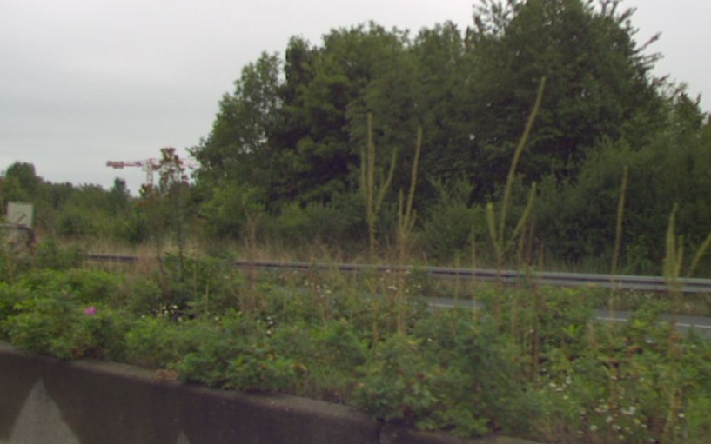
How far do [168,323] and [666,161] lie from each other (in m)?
20.7

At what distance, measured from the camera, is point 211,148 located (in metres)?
54.2

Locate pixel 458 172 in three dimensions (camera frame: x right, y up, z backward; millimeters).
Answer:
(4129, 1951, -34869)

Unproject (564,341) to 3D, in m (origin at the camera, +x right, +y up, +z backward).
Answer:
(3.05, -1.70, -12.70)

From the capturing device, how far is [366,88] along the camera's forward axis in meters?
43.4

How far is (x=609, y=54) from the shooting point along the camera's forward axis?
31.3m

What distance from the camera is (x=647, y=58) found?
32816 millimetres

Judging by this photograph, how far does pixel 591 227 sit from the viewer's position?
24797 mm

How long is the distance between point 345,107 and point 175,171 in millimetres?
36323

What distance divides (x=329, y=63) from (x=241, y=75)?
6277mm

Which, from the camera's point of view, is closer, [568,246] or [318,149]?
[568,246]

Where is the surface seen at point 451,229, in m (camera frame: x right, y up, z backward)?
(3.11, -0.24, -28.16)

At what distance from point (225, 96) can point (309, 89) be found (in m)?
6.14

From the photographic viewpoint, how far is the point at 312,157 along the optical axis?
41.1 metres

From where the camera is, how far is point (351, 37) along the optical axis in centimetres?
4420

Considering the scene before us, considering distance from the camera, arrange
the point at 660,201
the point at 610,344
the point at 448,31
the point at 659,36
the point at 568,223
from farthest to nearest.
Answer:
1. the point at 448,31
2. the point at 659,36
3. the point at 568,223
4. the point at 660,201
5. the point at 610,344

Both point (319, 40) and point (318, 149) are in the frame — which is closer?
point (318, 149)

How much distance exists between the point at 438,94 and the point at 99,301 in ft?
110

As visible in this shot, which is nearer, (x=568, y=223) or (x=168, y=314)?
(x=168, y=314)

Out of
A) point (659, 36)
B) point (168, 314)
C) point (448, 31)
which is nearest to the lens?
point (168, 314)

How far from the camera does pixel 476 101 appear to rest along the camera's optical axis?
108ft

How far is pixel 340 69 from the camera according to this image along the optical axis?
43778 mm

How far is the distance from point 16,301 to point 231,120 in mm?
42641
